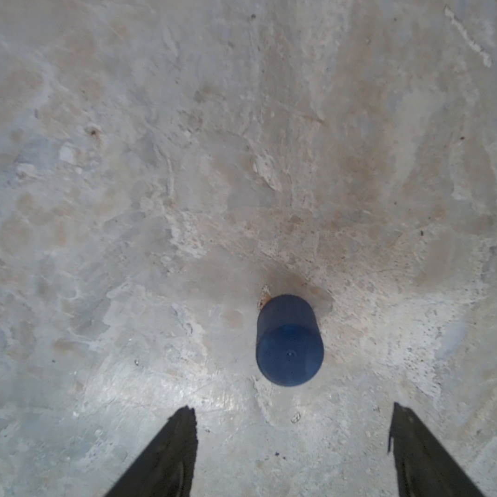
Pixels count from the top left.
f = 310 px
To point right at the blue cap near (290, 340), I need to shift 0.00 meters right and 0.01 meters up.
